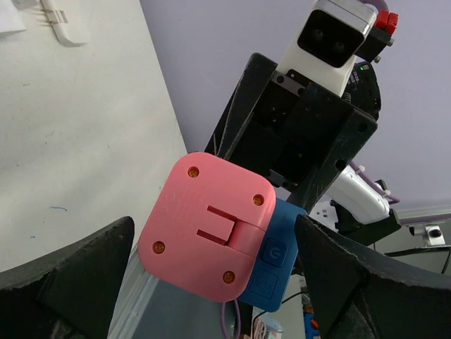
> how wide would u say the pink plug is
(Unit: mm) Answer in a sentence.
That'd be about 56 mm.
